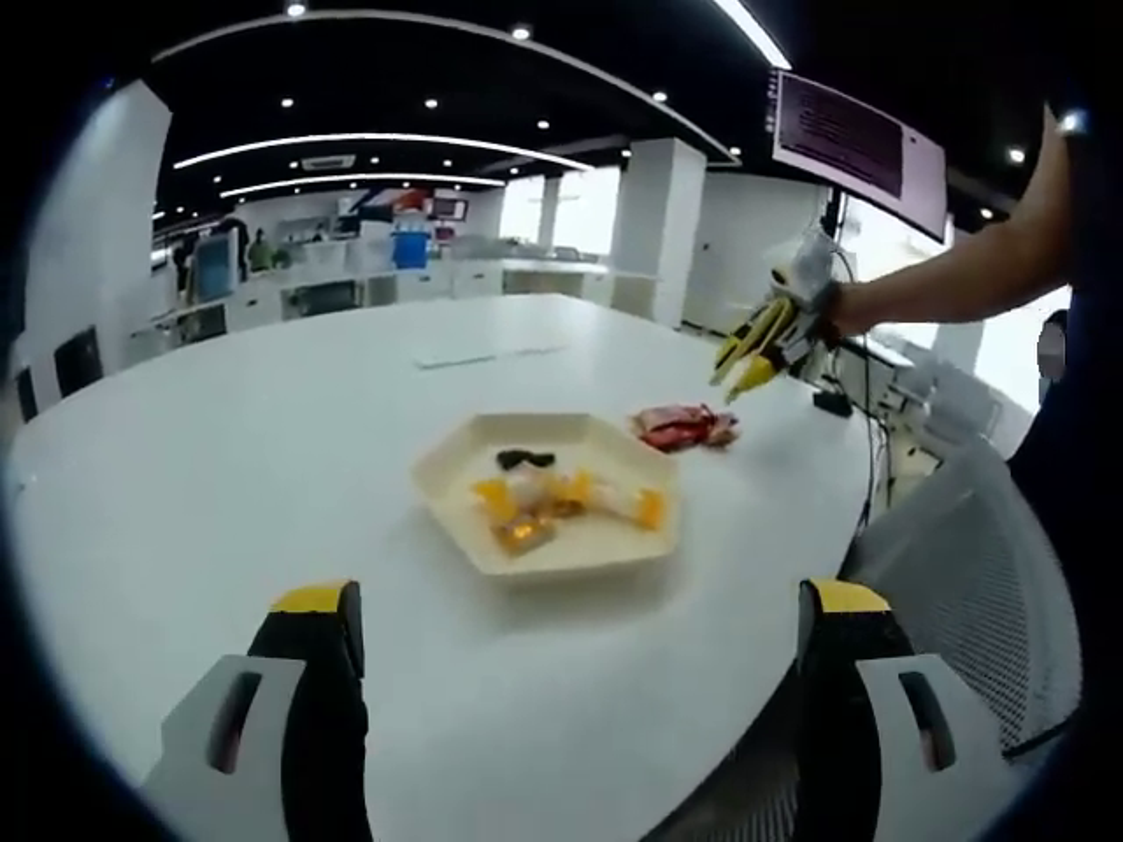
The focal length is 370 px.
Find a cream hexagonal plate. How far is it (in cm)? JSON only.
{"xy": [593, 542], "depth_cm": 25.5}
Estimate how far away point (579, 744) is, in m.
0.130
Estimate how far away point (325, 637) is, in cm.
6.1
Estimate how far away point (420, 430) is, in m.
0.372
